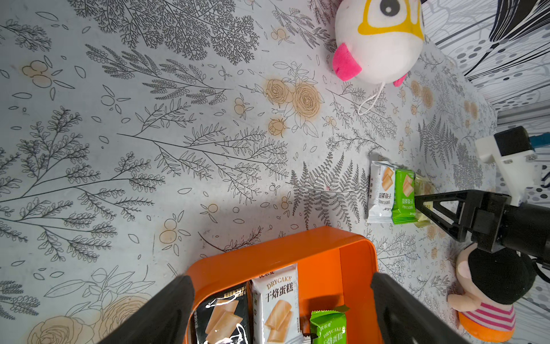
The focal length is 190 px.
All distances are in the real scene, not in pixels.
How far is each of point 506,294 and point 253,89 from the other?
0.503 m

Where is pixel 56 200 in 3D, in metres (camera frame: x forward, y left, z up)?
(0.137, 0.158, -0.018)

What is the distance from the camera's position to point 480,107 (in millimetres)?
494

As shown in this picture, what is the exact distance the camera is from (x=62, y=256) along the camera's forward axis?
137 mm

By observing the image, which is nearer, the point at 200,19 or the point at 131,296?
the point at 131,296

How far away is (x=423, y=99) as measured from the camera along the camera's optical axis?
36.7cm

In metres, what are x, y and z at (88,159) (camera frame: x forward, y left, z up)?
(0.146, 0.143, 0.009)

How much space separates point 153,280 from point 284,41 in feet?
0.867

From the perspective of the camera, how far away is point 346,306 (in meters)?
0.237

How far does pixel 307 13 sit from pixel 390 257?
1.143 ft

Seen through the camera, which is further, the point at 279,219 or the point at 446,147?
the point at 446,147

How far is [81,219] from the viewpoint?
143 millimetres

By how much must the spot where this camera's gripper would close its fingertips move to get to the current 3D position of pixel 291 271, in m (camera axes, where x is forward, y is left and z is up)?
(0.091, -0.012, -0.038)

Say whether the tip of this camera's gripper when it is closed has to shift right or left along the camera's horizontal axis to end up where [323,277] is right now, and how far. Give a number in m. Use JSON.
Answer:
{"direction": "right", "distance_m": 0.055}

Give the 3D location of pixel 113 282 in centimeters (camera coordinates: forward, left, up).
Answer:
(14.9, 12.7, -7.9)

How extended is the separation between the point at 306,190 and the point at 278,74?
131 mm

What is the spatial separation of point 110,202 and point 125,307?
78 mm

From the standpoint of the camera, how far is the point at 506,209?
232mm

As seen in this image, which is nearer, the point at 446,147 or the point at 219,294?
the point at 219,294

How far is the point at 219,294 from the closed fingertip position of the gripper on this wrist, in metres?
0.086

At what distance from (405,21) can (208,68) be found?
0.214 m

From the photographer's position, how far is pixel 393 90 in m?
0.325

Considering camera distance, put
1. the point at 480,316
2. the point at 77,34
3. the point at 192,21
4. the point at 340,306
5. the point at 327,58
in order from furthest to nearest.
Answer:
the point at 480,316 > the point at 327,58 > the point at 340,306 > the point at 192,21 > the point at 77,34

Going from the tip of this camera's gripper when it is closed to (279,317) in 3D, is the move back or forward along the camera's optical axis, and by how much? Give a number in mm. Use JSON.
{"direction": "forward", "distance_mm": 78}

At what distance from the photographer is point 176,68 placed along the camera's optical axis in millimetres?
176

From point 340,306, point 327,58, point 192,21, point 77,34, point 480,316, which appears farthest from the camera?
point 480,316

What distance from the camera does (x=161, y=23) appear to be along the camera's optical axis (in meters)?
0.172
